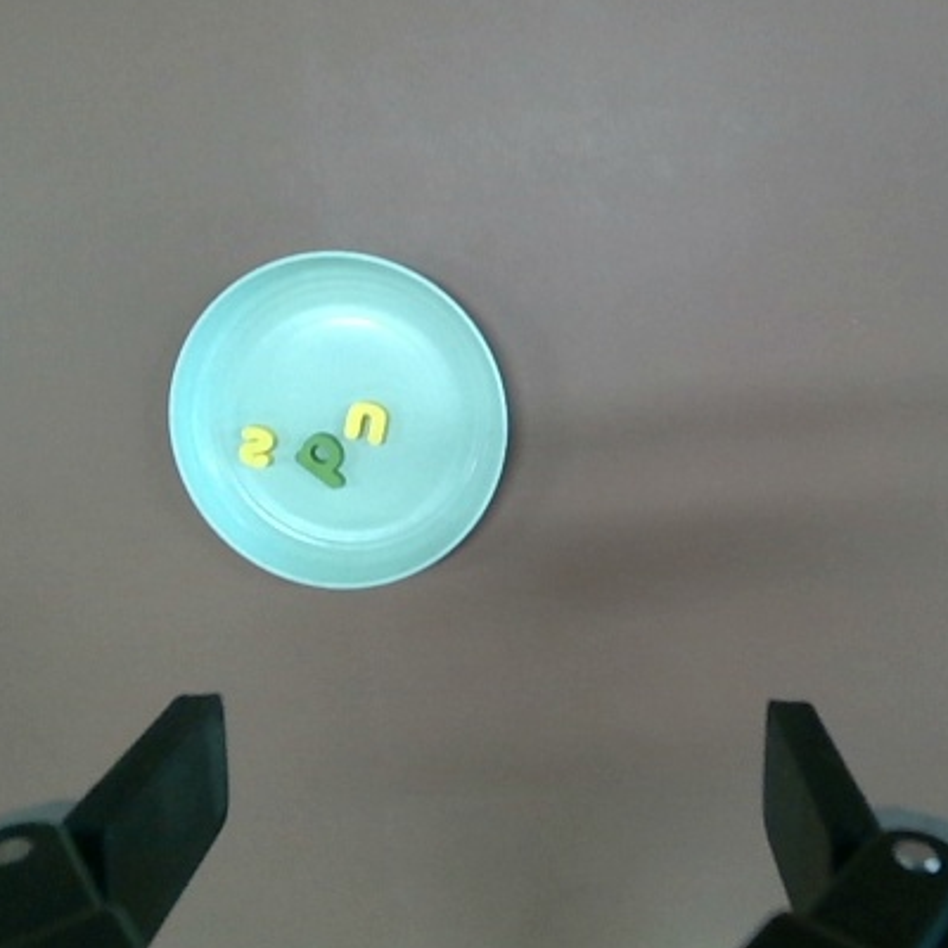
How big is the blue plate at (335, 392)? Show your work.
Actual size ≈ 19.9 cm
Edges: (337, 252), (337, 586)
Size in the image = 586 − 252 = 334 px
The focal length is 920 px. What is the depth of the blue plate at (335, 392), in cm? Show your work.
Distance = focal length × actual size ÷ size in the image = 920 × 19.9 ÷ 334 = 54.8 cm
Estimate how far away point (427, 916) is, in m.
0.60
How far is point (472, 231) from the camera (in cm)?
54.0
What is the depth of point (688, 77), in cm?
52.2
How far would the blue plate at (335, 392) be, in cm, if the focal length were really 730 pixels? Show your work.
Distance = focal length × actual size ÷ size in the image = 730 × 19.9 ÷ 334 = 43.5 cm
